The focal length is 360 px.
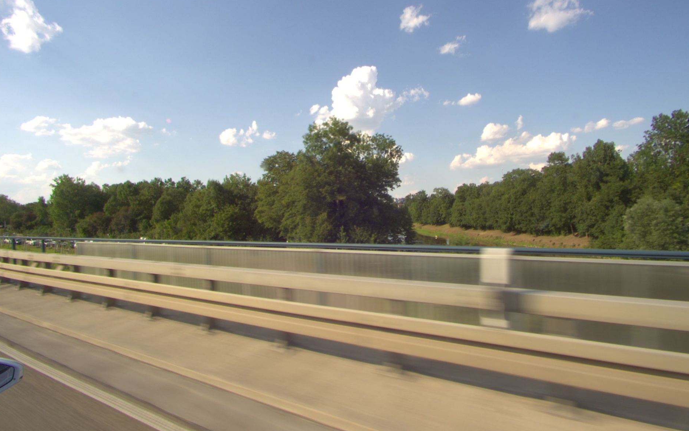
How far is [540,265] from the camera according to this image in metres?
3.51

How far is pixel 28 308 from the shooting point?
6.38 m

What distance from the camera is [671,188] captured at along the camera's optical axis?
68444mm

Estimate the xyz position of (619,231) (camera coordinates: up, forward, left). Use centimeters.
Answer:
(-299, 7321, -5551)

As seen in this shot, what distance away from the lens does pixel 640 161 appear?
7902 centimetres

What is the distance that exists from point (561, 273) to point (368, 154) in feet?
222

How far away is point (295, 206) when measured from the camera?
153ft

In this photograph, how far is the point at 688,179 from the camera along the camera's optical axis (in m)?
73.9

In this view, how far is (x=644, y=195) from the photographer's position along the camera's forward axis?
7339 centimetres

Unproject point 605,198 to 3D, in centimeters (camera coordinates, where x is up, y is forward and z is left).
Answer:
(359, 7779, -5594)

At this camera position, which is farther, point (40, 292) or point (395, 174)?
point (395, 174)

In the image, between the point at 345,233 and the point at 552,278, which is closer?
the point at 552,278

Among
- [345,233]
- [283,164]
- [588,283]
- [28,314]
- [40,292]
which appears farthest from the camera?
[283,164]

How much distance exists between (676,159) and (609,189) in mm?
12466

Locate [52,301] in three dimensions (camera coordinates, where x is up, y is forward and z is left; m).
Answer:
(-1.56, 6.83, 5.54)

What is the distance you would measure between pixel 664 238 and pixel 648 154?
1061 inches

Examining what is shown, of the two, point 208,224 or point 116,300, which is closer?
point 116,300

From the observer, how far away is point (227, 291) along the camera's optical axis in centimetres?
593

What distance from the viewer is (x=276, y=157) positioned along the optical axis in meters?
60.9

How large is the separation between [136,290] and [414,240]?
61.9 meters

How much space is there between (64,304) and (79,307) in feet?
1.92

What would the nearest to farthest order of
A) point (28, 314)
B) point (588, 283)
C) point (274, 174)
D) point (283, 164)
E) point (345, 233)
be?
1. point (588, 283)
2. point (28, 314)
3. point (345, 233)
4. point (274, 174)
5. point (283, 164)

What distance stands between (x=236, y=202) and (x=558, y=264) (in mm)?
76049
